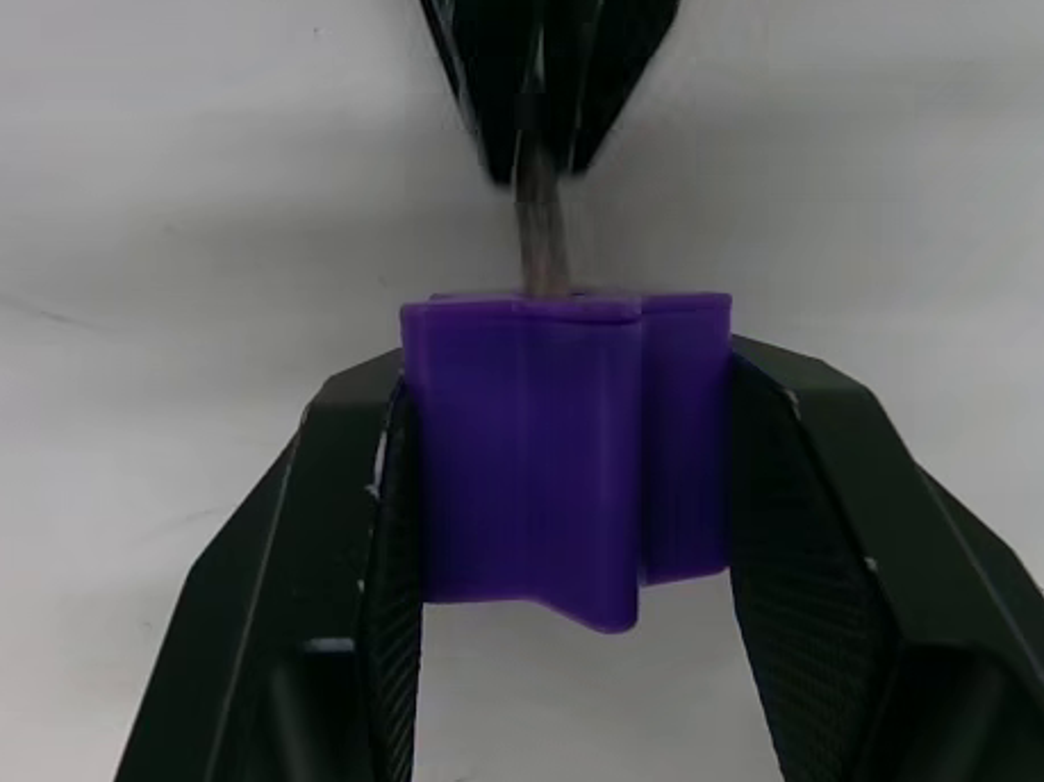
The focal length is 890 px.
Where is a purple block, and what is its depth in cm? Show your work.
Pixel: (572, 414)
Edge pixels: (566, 301), (566, 612)
Apparent size = 612 - 301 = 311 px
Actual size ≈ 2.9 cm
Distance = focal length * actual size / apparent size = 890 * 2.9 / 311 = 8.3 cm
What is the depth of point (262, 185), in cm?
10.2
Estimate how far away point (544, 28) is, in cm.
8.4
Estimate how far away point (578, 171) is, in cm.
10.0
